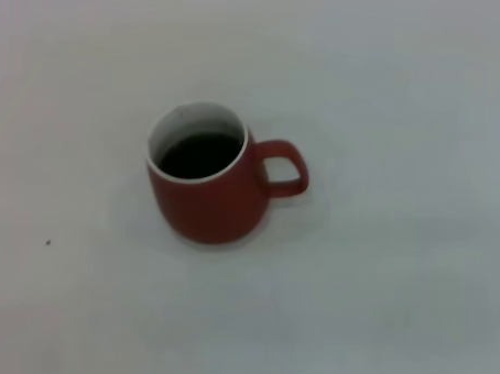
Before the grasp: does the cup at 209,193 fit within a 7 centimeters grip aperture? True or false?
False
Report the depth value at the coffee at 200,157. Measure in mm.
Approximately 563 millimeters.
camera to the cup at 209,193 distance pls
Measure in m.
Depth: 0.509 meters.
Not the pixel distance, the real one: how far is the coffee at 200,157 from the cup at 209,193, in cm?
Somewhere around 6.7 centimeters.
